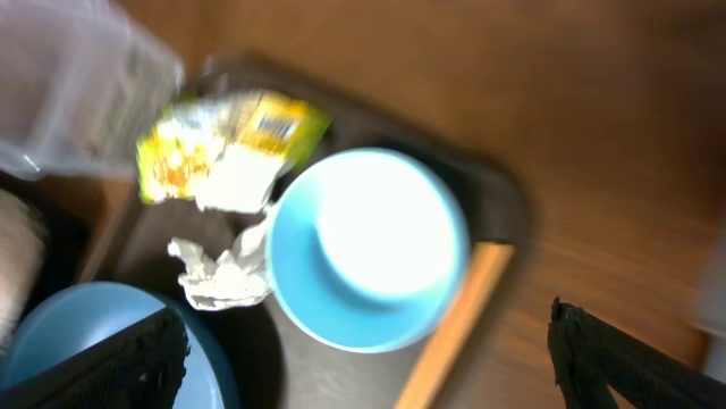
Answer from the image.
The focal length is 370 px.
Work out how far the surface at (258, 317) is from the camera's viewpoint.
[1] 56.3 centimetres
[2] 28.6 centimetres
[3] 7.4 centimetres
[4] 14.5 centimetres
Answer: 2
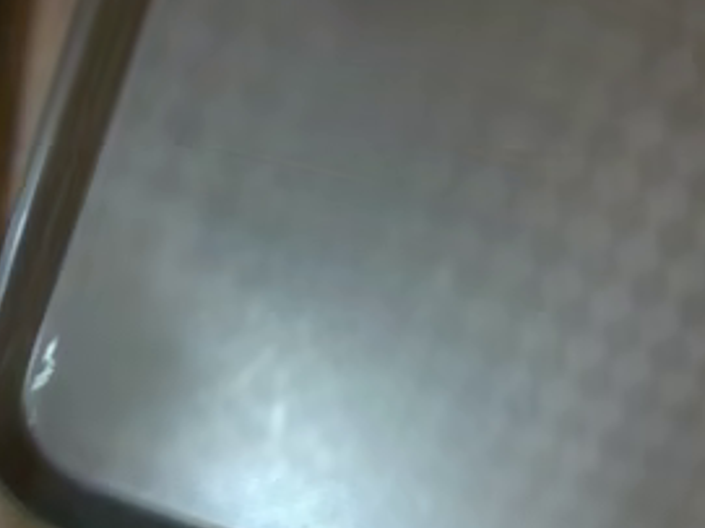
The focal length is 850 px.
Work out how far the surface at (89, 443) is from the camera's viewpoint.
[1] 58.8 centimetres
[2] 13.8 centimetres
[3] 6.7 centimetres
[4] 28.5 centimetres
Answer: 4
